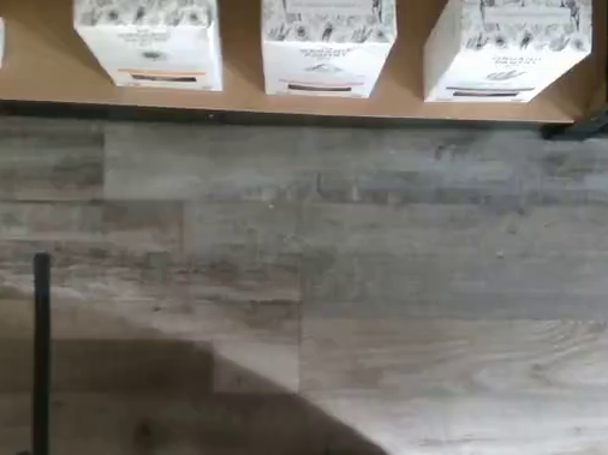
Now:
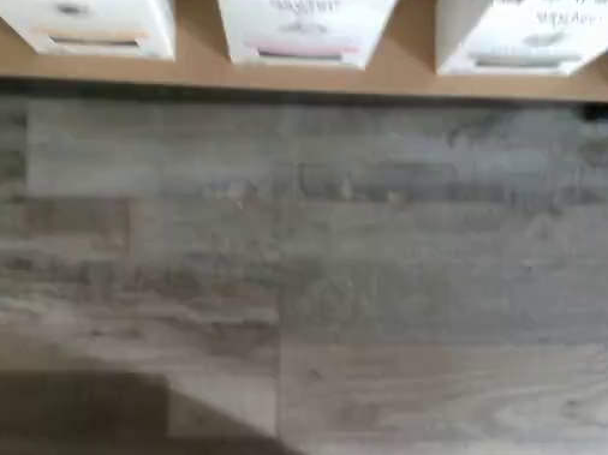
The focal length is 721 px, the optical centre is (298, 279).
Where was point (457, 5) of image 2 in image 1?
[437, 51]
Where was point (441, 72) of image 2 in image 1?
[428, 101]
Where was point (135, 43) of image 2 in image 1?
[194, 79]
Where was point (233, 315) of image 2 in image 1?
[265, 294]
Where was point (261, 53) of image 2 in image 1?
[290, 87]
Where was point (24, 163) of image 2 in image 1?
[102, 173]
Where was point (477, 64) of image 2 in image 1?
[454, 94]
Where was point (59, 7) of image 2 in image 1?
[143, 53]
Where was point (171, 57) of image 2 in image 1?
[219, 89]
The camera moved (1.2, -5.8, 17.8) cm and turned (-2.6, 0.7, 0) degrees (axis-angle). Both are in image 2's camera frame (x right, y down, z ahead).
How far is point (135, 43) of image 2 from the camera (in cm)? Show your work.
In image 1: (194, 79)
Lens distortion: small
With the camera's turn undone = (194, 79) rotated by (2.6, -0.7, 0) degrees = (183, 43)
Disparity in x = 183 − 135 = 48 px
Pixels from centre = 183 − 298 = -115 px
Depth = (focal length × move right − pixels from centre × move ahead) / disparity = (721 × 1.2 − (-115) × 17.8) / 48 = (865.2 − (-2047)) / 48 = 2912.2 / 48 = 60.7 cm
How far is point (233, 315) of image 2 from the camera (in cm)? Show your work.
In image 1: (265, 294)
Lens distortion: small
With the camera's turn undone = (265, 294) rotated by (2.6, -0.7, 0) degrees = (256, 261)
Disparity in y = 261 − 315 = -54 px
Pixels from centre = 261 − 279 = -18 px
Depth = (focal length × move down − pixels from centre × move ahead) / disparity = (721 × (-5.8) − (-18) × 17.8) / (-54) = (-4181.8 − (-320.4)) / (-54) = -3861.4 / (-54) = 71.5 cm
